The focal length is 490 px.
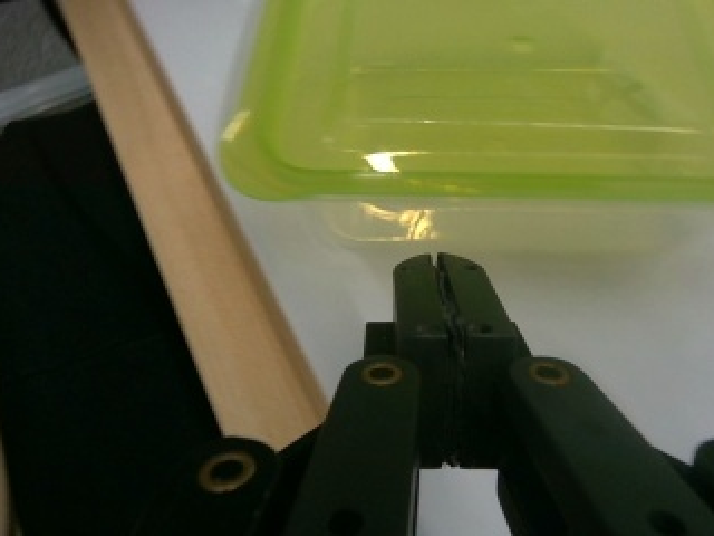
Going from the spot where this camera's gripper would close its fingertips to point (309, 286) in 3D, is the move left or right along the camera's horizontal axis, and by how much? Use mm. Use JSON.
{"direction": "left", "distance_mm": 33}

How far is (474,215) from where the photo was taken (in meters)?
0.171

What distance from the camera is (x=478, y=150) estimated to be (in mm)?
180

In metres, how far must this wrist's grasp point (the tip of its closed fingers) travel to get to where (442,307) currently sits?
0.024

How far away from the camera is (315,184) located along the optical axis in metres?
0.169

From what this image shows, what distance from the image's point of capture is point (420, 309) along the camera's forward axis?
8.6 centimetres

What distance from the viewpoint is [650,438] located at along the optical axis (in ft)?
0.434

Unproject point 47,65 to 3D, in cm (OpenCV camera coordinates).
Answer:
(-75.8, -49.8, 124.9)

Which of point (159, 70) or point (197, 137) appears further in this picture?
point (159, 70)

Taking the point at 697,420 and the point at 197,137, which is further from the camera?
the point at 197,137

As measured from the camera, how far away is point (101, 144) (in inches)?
12.93

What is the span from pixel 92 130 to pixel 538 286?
0.312 m

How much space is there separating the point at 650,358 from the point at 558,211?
0.190 feet

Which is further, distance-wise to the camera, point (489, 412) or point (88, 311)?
point (88, 311)

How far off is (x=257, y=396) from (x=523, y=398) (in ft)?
0.378

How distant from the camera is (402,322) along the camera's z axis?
82 millimetres

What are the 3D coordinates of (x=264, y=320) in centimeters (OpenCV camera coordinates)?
(-3.2, 1.8, 17.2)

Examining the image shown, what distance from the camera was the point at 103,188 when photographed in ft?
1.020

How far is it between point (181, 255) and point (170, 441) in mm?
99

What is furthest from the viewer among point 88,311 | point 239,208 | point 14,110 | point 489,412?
point 14,110

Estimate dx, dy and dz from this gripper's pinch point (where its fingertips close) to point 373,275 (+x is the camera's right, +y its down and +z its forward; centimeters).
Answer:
(-1.2, -0.4, 5.3)

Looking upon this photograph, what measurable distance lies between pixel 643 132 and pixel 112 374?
0.872 ft

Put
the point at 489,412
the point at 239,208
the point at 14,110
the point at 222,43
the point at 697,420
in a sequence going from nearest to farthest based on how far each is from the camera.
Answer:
the point at 489,412, the point at 697,420, the point at 239,208, the point at 222,43, the point at 14,110

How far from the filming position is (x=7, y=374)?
9.96 inches

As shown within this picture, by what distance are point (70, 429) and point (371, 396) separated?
0.228 metres

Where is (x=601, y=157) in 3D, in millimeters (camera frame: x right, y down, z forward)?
(91, -41, 173)

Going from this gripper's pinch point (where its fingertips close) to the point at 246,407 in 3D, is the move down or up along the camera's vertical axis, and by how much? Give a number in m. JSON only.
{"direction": "down", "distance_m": 0.039}
